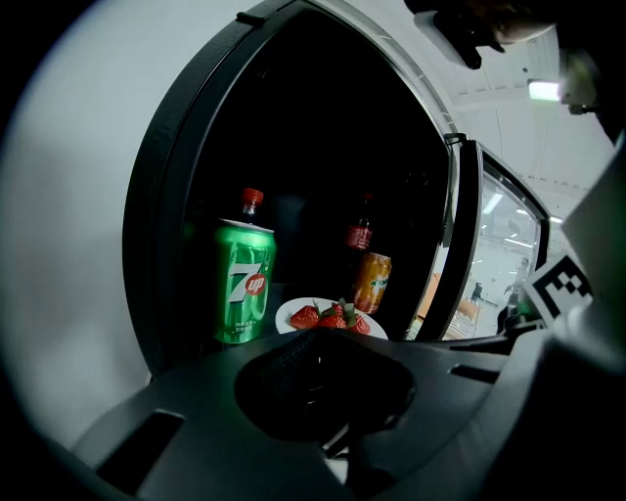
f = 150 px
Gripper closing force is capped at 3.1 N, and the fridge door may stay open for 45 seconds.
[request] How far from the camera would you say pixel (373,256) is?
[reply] The camera is 24.6 cm from pixel (373,256).
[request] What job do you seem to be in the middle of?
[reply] Reaching into a small fridge
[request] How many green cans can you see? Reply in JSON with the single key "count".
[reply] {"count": 1}
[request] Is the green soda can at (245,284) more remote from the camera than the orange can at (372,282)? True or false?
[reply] False
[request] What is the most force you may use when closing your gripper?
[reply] The gripper closing force is capped at 3.1 N.
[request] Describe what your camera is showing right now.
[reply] A gripper faces an open black fridge holding a green 7UP can, an orange can, red-capped bottles and a white plate of strawberries.
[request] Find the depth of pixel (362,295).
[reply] Approximately 25.2 cm.
